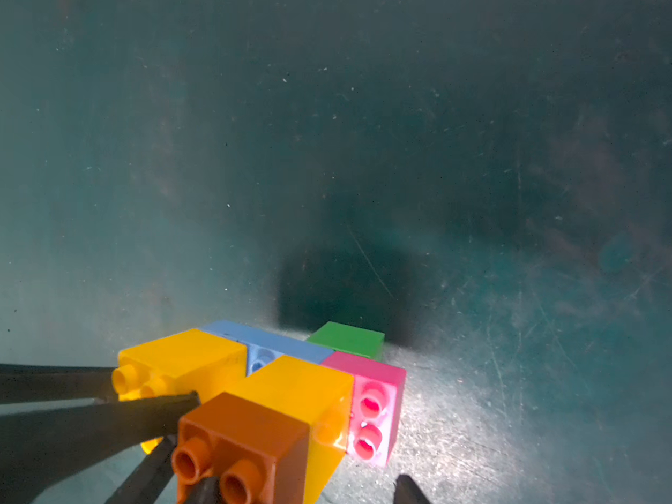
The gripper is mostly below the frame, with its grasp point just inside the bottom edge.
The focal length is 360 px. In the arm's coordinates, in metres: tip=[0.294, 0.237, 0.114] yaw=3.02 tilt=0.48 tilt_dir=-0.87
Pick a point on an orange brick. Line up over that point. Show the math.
Orange brick: at (244, 444)
Spot straight below the gripper: (297, 501)
Error right in the image ≈ -0.010 m
Error up in the image ≈ 0.018 m
Image right, in the arm's axes = (cos(yaw), sin(yaw)) = (cos(3.02), sin(3.02)) = (-0.993, 0.121)
Image up, in the arm's axes = (-sin(yaw), cos(yaw)) = (-0.121, -0.993)
Move = error right * image right + error up * image up = -0.010 * (-0.993, 0.121) + 0.018 * (-0.121, -0.993) = (0.008, -0.019) m
Goal = tip + move = (0.294, 0.237) + (0.008, -0.019) = (0.302, 0.218) m
Distance to move = sqrt(0.008^2 + (-0.019)^2) = 0.021 m
Lined up before moving (within 0.02 m)? 0.021 >= 0.02, so no
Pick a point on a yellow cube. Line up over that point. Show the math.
Yellow cube: at (308, 390)
Spot straight below the gripper: (297, 501)
Error right in the image ≈ -0.004 m
Error up in the image ≈ 0.020 m
Image right, in the arm's axes = (cos(yaw), sin(yaw)) = (cos(3.02), sin(3.02)) = (-0.993, 0.121)
Image up, in the arm's axes = (-sin(yaw), cos(yaw)) = (-0.121, -0.993)
Move = error right * image right + error up * image up = -0.004 * (-0.993, 0.121) + 0.020 * (-0.121, -0.993) = (0.002, -0.020) m
Goal = tip + move = (0.294, 0.237) + (0.002, -0.020) = (0.296, 0.217) m
Distance to move = sqrt(0.002^2 + (-0.020)^2) = 0.02010 m
Lined up before moving (within 0.02 m)? 0.02010 >= 0.02, so no
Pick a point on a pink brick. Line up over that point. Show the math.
Pink brick: at (380, 379)
Spot straight below the gripper: (297, 501)
Error right in the image ≈ 0.015 m
Error up in the image ≈ 0.019 m
Image right, in the arm's axes = (cos(yaw), sin(yaw)) = (cos(3.02), sin(3.02)) = (-0.993, 0.121)
Image up, in the arm's axes = (-sin(yaw), cos(yaw)) = (-0.121, -0.993)
Move = error right * image right + error up * image up = 0.015 * (-0.993, 0.121) + 0.019 * (-0.121, -0.993) = (-0.017, -0.017) m
Goal = tip + move = (0.294, 0.237) + (-0.017, -0.017) = (0.277, 0.220) m
Distance to move = sqrt((-0.017)^2 + (-0.017)^2) = 0.024 m
Lined up before moving (within 0.02 m)? 0.024 >= 0.02, so no
